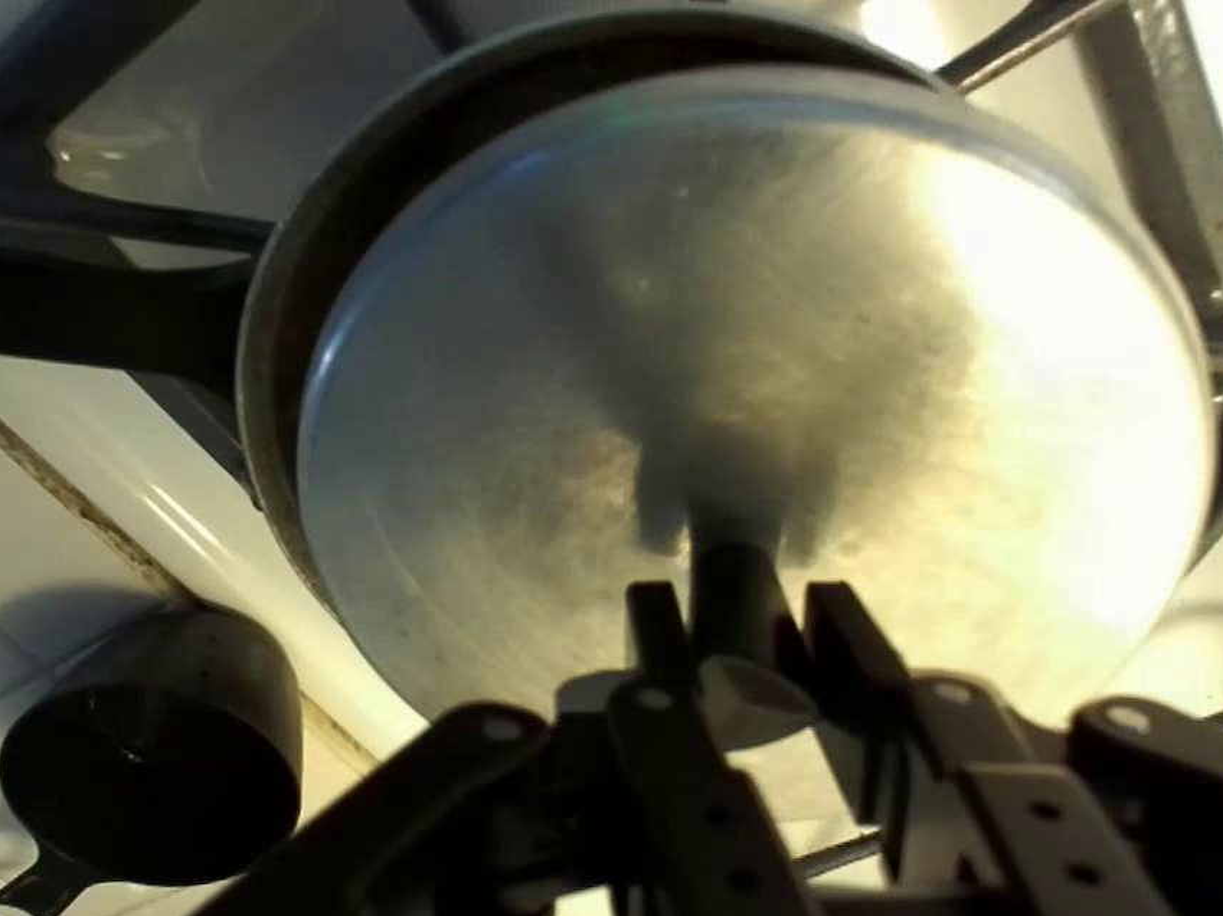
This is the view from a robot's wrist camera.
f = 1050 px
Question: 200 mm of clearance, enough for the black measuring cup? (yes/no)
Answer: yes

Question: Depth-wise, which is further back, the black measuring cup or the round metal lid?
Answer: the black measuring cup

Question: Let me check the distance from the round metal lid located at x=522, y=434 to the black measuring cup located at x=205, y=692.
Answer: about 188 mm

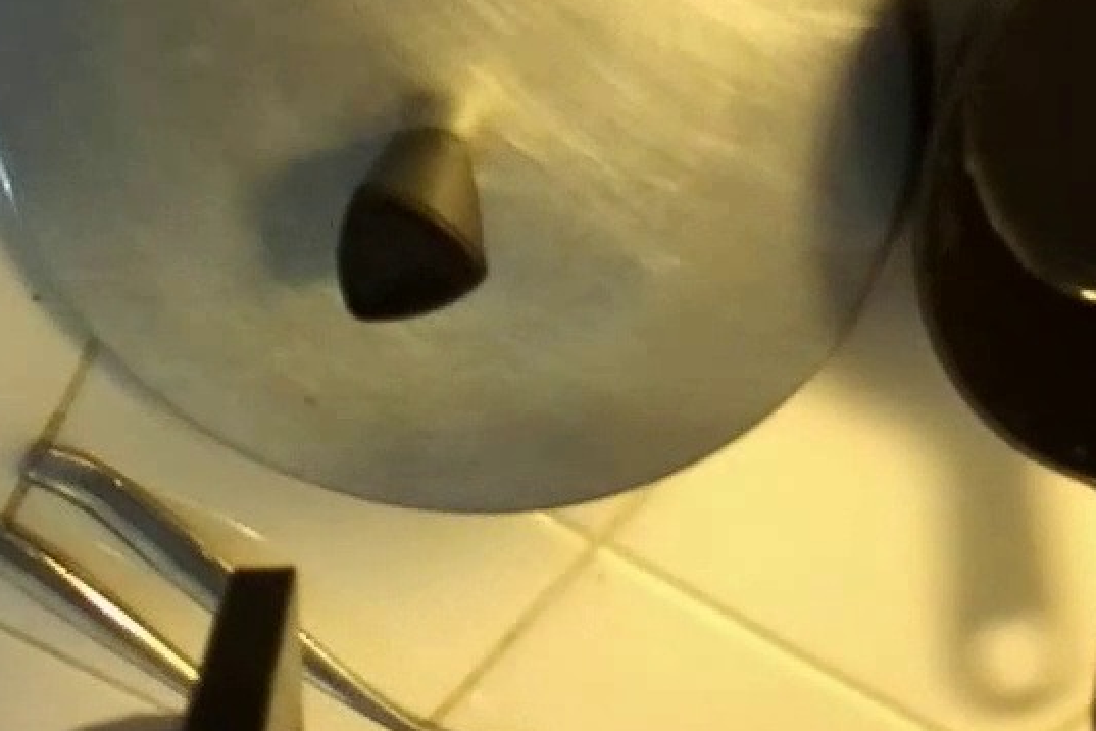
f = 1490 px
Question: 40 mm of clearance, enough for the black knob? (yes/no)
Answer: yes

